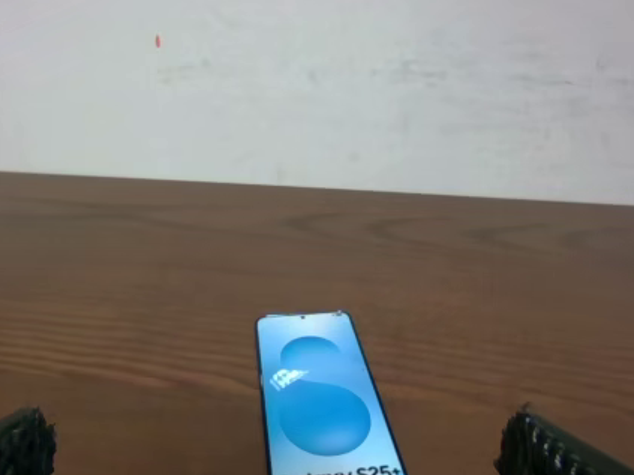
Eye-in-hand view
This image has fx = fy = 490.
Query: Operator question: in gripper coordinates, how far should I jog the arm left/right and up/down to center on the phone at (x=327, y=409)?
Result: right 30 millimetres, down 144 millimetres
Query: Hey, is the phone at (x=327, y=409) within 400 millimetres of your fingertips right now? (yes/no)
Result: yes
